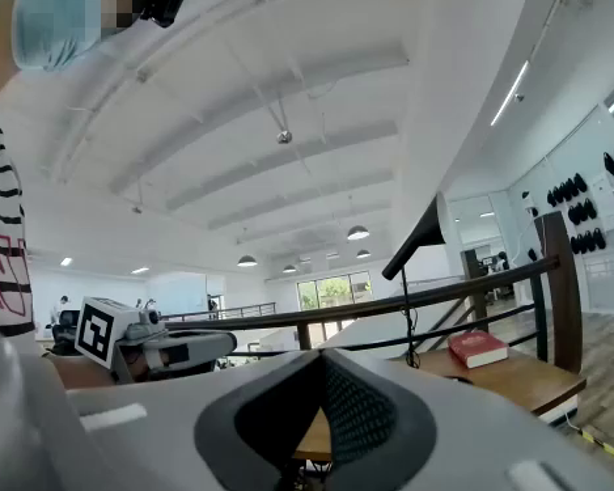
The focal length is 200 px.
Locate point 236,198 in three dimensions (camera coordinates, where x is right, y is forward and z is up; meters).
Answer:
(-1.819, 4.912, 1.213)

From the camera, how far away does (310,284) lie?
24.669 ft

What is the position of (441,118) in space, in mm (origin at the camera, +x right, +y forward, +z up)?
(1485, 1722, 1448)

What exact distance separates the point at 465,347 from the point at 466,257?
6.693 feet

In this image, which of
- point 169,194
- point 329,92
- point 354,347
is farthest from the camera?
point 169,194

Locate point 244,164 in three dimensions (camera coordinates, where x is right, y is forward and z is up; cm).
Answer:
(-130.8, 388.0, 168.0)

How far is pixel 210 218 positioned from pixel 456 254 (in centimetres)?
625.6

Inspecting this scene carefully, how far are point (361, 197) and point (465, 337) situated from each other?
16.976 ft

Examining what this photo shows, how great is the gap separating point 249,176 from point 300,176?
3.845ft

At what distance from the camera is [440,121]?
176.6 cm

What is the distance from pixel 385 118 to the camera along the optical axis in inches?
121.11

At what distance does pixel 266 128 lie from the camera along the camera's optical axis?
10.180ft

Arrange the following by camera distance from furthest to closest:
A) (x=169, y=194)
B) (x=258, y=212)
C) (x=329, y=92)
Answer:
(x=258, y=212) > (x=169, y=194) > (x=329, y=92)

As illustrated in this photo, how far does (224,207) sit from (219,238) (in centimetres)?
172.3

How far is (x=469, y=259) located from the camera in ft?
6.796

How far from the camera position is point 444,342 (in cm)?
200.4

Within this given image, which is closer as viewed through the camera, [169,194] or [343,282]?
[169,194]

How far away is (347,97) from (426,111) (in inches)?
47.65

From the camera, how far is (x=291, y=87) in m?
2.287

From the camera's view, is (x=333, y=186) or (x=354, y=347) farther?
(x=333, y=186)

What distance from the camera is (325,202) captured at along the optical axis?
5.538 meters

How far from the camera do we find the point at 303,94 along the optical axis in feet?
8.183

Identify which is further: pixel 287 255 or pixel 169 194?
pixel 287 255
